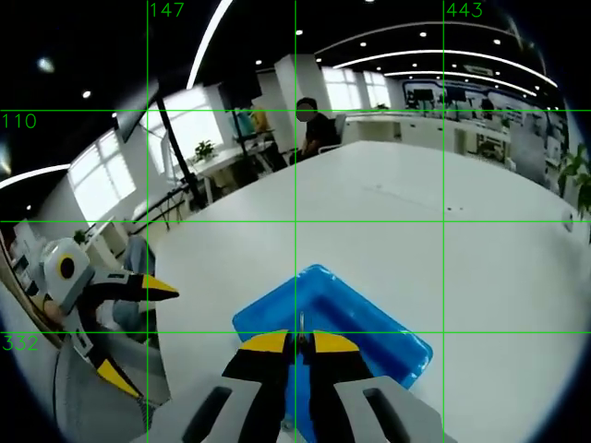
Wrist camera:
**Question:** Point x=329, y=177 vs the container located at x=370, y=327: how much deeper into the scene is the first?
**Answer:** 433 millimetres

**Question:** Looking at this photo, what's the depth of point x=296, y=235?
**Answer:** 390 millimetres

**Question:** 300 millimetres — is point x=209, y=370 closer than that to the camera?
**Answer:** yep

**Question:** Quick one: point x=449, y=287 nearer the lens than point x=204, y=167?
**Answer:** yep

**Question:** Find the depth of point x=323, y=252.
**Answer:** 330 millimetres

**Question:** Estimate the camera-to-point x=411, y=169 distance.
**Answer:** 538 millimetres

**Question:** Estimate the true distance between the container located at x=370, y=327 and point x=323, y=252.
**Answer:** 169 millimetres

